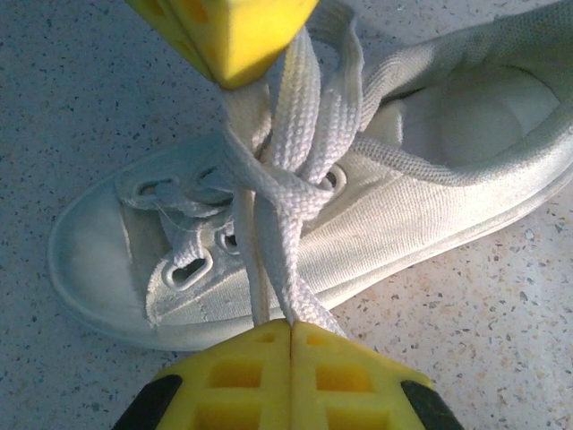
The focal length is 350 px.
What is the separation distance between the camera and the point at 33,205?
0.709 ft

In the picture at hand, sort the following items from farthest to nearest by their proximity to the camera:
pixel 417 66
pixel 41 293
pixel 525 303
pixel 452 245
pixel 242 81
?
1. pixel 41 293
2. pixel 525 303
3. pixel 452 245
4. pixel 417 66
5. pixel 242 81

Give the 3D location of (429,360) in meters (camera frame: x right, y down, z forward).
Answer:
(0.068, 0.069, 0.164)

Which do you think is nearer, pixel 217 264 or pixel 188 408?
pixel 188 408

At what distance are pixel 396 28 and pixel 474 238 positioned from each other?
13.1 centimetres

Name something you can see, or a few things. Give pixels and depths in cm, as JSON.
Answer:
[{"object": "shoe", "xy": [448, 171], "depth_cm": 10.1}]

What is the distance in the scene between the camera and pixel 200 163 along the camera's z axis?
13.9cm

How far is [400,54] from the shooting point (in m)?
0.113

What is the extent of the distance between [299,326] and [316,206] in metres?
0.030

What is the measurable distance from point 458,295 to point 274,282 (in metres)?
0.119

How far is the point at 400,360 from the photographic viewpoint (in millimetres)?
166

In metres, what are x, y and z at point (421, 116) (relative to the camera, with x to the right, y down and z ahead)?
(0.061, -0.044, 0.158)

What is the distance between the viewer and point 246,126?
95 mm

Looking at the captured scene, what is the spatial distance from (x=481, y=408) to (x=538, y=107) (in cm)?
13.6

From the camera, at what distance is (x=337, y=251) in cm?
12.9

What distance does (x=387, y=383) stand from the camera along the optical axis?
6.2 cm

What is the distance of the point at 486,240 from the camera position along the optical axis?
17.2 cm

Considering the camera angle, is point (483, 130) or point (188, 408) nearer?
point (188, 408)
